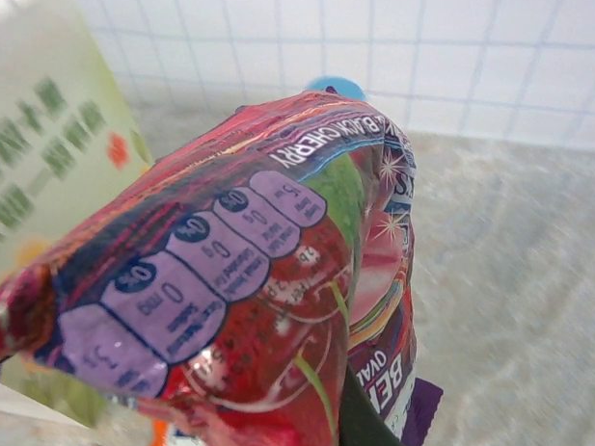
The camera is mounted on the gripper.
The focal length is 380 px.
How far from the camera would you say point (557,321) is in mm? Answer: ~321 millimeters
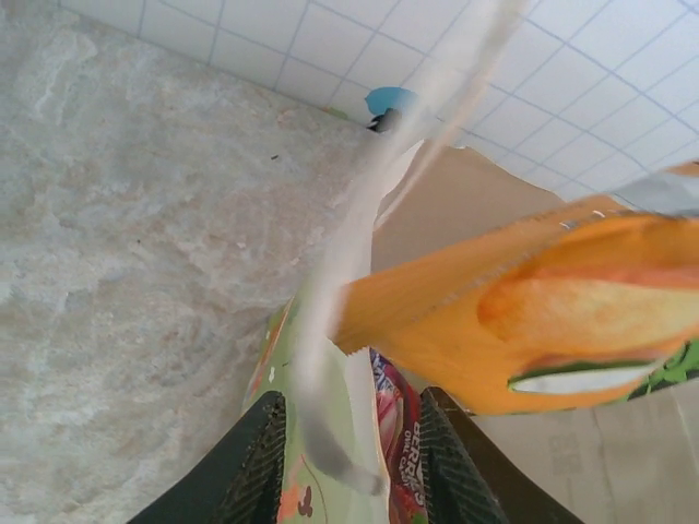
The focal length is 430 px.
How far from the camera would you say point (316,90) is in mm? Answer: ~530 millimeters
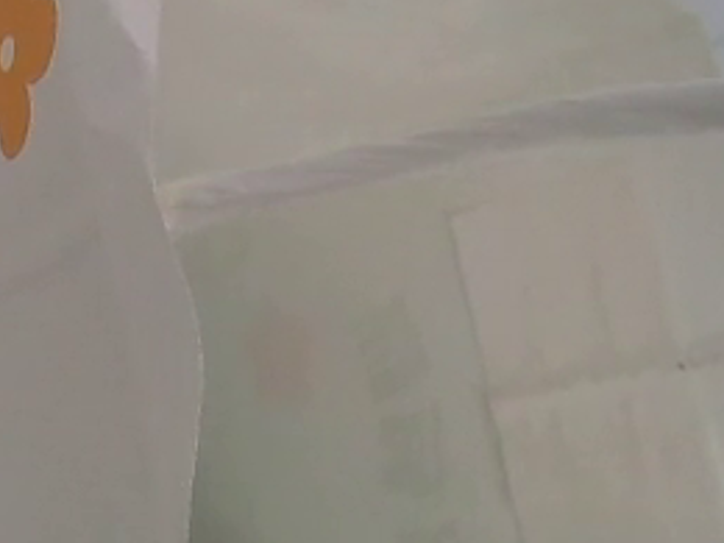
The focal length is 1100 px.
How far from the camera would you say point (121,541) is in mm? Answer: ~98 millimeters
